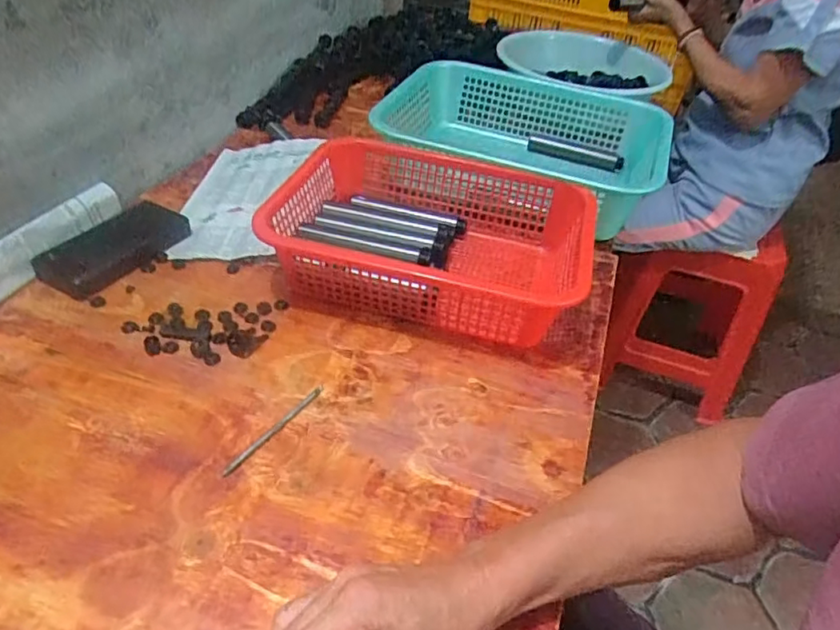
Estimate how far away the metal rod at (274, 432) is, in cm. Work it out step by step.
Endpoints: (222, 476), (323, 387)
Actual size ≈ 11.5 cm
Size in pixels = √((323 - 222)² + (476 - 387)²) = 135 px
Focal length ≈ 580 px
Distance = focal length · actual size / size in pixels = 580 · 11.5 / 135 = 49.4 cm
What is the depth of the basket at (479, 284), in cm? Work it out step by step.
Endpoints: (252, 216), (591, 290)
Actual size ≈ 38.5 cm
Size in pixels = √((591 - 252)² + (290 - 216)²) = 347 px
Distance = focal length · actual size / size in pixels = 580 · 38.5 / 347 = 64.4 cm
